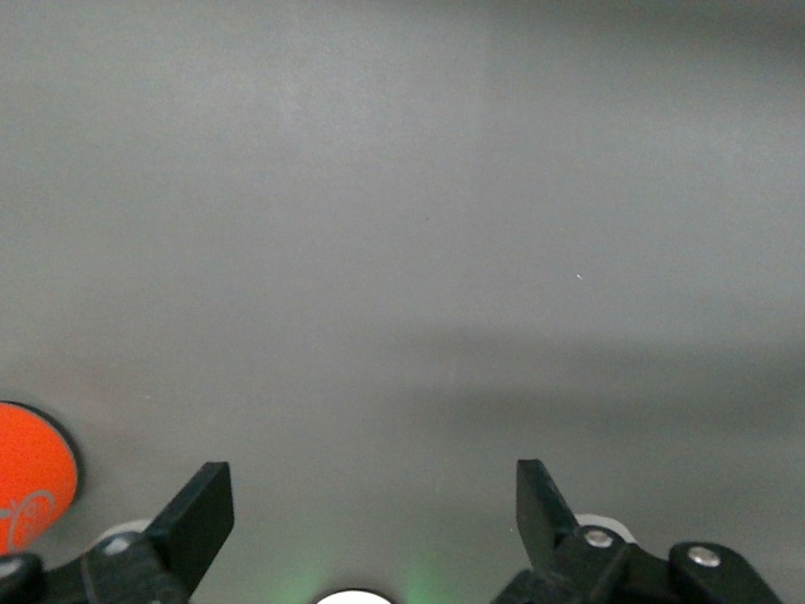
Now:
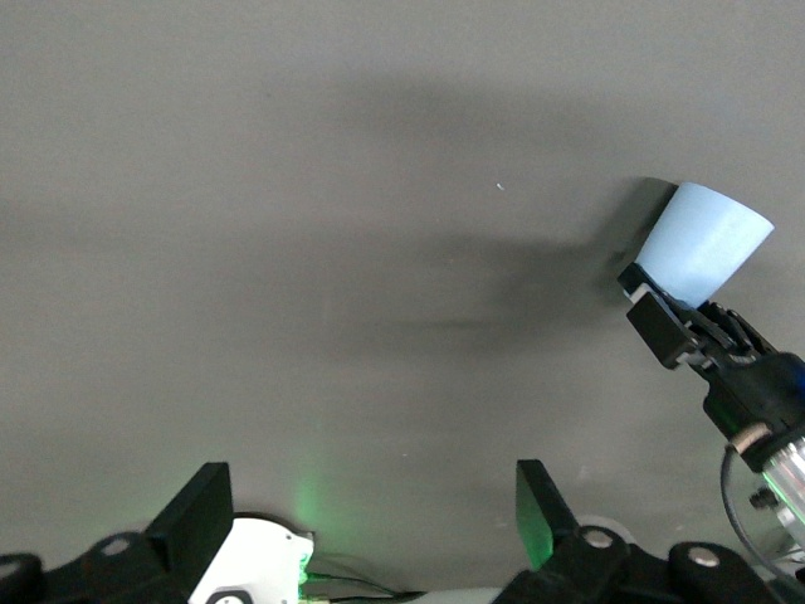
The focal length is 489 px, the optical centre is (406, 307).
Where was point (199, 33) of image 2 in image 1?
[393, 184]
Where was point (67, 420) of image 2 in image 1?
[245, 463]
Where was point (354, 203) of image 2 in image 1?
[477, 288]
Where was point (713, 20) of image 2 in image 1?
[709, 167]
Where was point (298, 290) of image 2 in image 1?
[433, 354]
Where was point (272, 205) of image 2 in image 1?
[422, 289]
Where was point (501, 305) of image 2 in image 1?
[587, 372]
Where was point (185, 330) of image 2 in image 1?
[348, 384]
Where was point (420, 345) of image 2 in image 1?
[524, 407]
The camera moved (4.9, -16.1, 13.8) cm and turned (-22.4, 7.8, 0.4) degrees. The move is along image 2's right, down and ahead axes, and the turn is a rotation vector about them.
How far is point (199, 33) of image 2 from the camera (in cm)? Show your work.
Match in image 1: (393, 184)
Lens distortion: small
Corrected for the turn = (393, 184) rotated by (22.4, -7.8, -0.4) degrees = (313, -59)
Shift in x = 313 − 199 = 114 px
Pixels from centre = 313 − 406 = -93 px
Depth = (focal length × move right − pixels from centre × move ahead) ÷ shift = (489 × 4.9 − (-93) × 13.8) ÷ 114 = (2396.1 − (-1283.4)) ÷ 114 = 3679.5 ÷ 114 = 32.3 cm
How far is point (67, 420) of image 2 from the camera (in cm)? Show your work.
Match in image 1: (245, 463)
Lens distortion: small
Corrected for the turn = (245, 463) rotated by (22.4, -7.8, -0.4) degrees = (177, 271)
Shift in y = 271 − 420 = -149 px
Pixels from centre = 271 − 307 = -36 px
Depth = (focal length × move down − pixels from centre × move ahead) ÷ shift = (489 × (-16.1) − (-36) × 13.8) ÷ (-149) = (-7872.9 − (-496.8)) ÷ (-149) = -7376.1 ÷ (-149) = 49.5 cm
